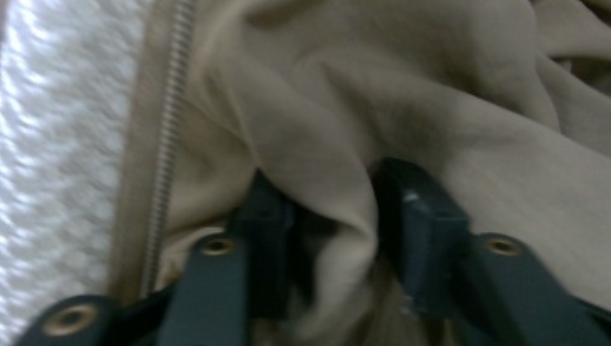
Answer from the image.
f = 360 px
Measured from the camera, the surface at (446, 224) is 7.1 cm away.
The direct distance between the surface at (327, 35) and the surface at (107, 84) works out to 5.2 cm.
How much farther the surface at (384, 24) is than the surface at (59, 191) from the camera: 2.8 cm.
